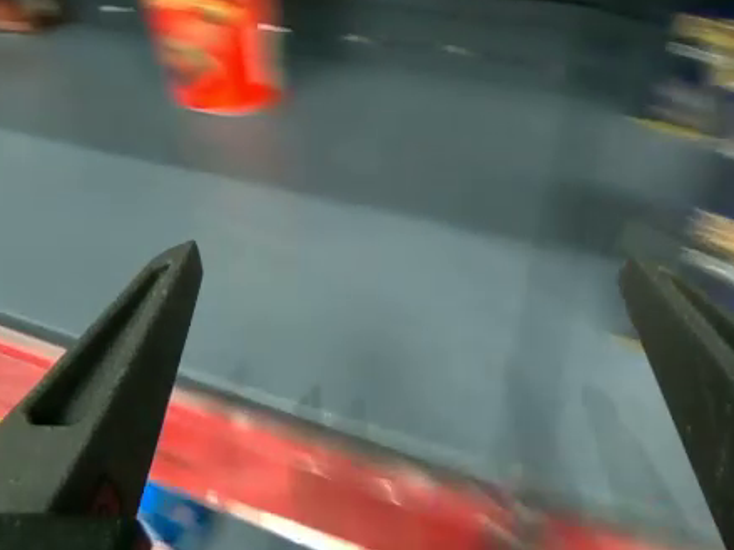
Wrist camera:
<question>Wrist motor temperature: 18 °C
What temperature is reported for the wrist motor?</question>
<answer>18 °C</answer>
<question>Depth of the spot at (17,64) minus depth of the spot at (510,346)? Round it.</question>
<answer>0.21m</answer>
<question>For the point seen at (214,45) and the spot at (637,447), which is farther from the camera?</question>
<answer>the point seen at (214,45)</answer>
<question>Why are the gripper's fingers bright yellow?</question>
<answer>The gripper's fingers are not yellow; they are dark grey or black.</answer>
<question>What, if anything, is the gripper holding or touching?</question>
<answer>Nothing visible</answer>
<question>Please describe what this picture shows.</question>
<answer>A motion-blurred view between two dark gripper fingers shows a grey shelf-like surface with a bright red and orange item near the top, dark items at the right and a red strip along the front edge.</answer>
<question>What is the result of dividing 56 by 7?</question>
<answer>Eight</answer>
